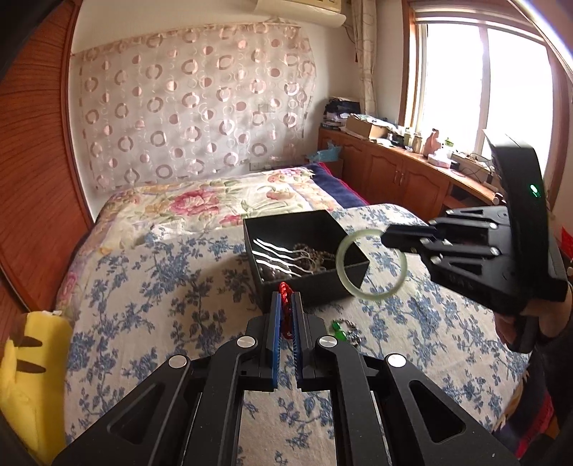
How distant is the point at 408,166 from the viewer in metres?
1.292

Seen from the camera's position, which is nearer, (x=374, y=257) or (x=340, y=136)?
(x=374, y=257)

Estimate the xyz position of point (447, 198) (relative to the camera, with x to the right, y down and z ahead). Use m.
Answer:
(0.992, -0.279, 1.068)

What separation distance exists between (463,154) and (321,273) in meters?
1.776

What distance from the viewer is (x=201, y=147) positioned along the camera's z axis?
5.841ft

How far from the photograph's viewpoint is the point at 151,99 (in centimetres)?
131.3

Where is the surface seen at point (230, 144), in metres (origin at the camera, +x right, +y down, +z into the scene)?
(-0.527, -0.936, 1.874)

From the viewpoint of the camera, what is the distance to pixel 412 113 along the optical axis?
1.525 meters

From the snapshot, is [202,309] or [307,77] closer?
[202,309]

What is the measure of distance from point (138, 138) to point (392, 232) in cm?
210.6

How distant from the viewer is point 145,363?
17.6 cm

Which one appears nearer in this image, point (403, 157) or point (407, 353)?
point (407, 353)

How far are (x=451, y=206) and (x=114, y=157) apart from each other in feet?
8.714

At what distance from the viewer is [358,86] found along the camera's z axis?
1810mm

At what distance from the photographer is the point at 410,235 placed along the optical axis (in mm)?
172

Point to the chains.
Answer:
[312,256]

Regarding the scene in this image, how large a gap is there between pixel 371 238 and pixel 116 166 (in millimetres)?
2157

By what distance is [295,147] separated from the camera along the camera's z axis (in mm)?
2116

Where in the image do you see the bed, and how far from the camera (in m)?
(161, 287), 0.266 m
